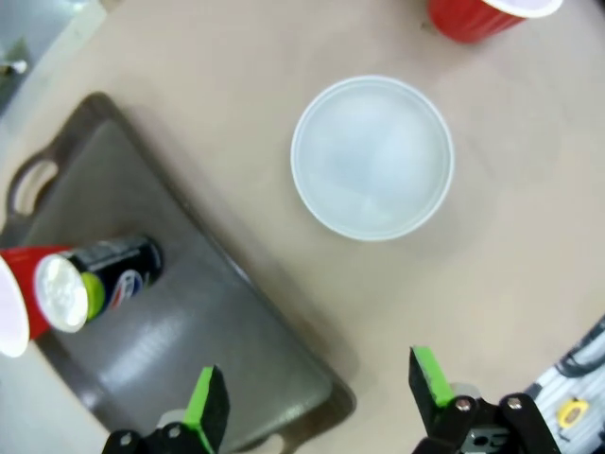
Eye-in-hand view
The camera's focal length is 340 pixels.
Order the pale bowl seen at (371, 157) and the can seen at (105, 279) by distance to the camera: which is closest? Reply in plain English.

That's the can.

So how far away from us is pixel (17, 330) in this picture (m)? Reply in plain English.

Looks like 0.213 m.

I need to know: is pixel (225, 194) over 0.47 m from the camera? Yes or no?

no

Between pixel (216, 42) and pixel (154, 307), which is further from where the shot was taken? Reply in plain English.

Pixel (154, 307) sits farther back.

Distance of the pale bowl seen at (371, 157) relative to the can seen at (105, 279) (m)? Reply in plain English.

Approximately 0.225 m.

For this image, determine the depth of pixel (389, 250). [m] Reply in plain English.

Estimated at 0.287 m.

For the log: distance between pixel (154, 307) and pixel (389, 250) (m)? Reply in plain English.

0.219 m

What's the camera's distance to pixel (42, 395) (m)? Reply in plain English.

I'd estimate 0.332 m.

